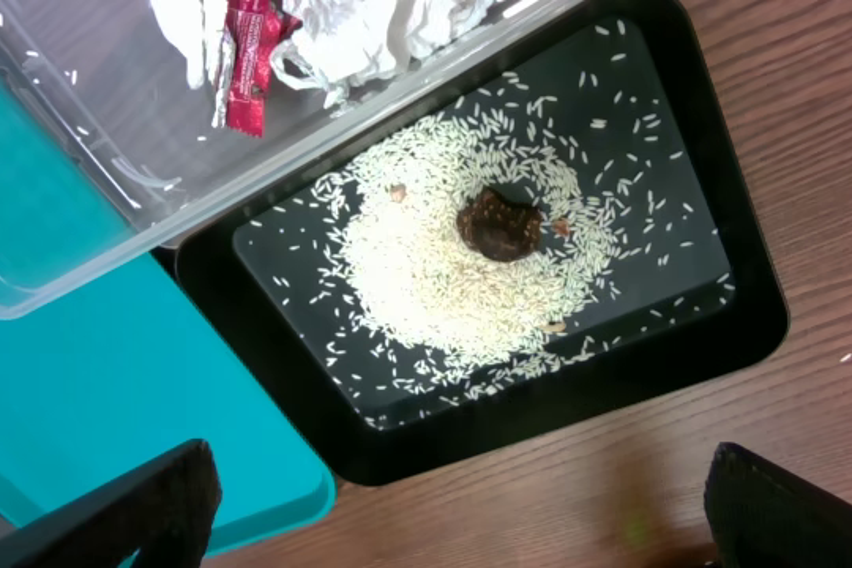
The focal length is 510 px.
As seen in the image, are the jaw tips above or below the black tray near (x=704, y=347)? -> The jaw tips appear below the black tray near (x=704, y=347) in the image.
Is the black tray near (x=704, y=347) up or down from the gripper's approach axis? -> Shift down.
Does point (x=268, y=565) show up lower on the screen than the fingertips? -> Yes.
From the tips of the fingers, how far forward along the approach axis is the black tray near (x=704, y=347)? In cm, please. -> 16.6 cm in the pointing direction.
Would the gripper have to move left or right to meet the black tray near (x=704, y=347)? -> Right, judging by the image.
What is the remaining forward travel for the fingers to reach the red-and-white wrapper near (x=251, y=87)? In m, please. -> Roughly 0.163 m.
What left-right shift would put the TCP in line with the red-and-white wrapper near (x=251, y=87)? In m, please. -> From here, 0.091 m left.
